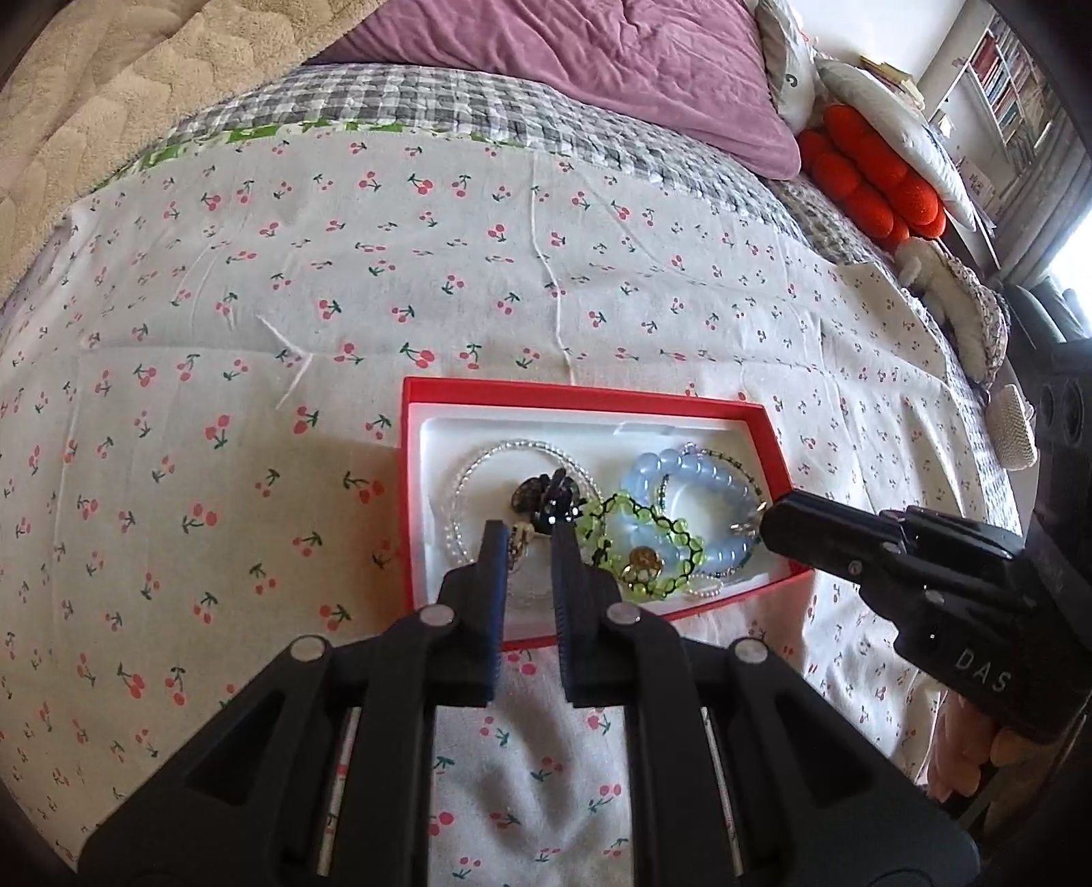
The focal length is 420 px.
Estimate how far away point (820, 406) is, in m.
0.299
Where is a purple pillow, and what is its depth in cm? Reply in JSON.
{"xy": [615, 76], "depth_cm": 39.9}
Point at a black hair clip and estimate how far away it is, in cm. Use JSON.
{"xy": [557, 502], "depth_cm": 14.4}
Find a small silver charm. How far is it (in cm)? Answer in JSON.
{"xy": [748, 524], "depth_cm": 17.7}
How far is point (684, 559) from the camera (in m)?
0.149
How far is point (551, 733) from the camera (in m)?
0.142
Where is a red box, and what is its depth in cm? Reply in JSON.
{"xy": [581, 393], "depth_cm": 16.2}
